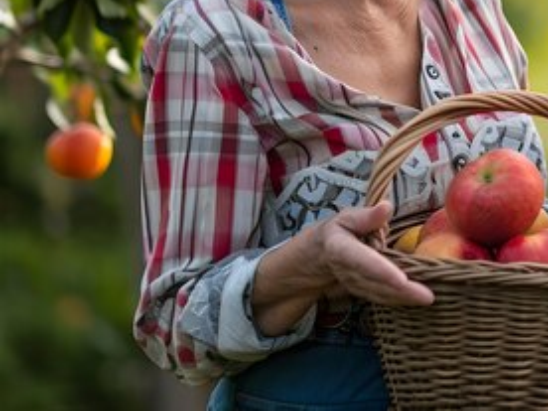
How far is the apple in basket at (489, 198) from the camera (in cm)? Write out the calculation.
Endpoints: (450, 222), (541, 173)
Real size ≈ 12.7 cm
Apparent size = √((541 - 450)² + (222 - 173)²) = 103 px
Focal length ≈ 3900 px
Distance from the camera = focal length · real size / apparent size = 3900 · 12.7 / 103 = 480.9 cm
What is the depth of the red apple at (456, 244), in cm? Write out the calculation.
Endpoints: (412, 252), (489, 255)
Real size ≈ 9.5 cm
Apparent size = √((489 - 412)² + (255 - 252)²) = 77 px
Distance from the camera = focal length · real size / apparent size = 3900 · 9.5 / 77 = 481.2 cm
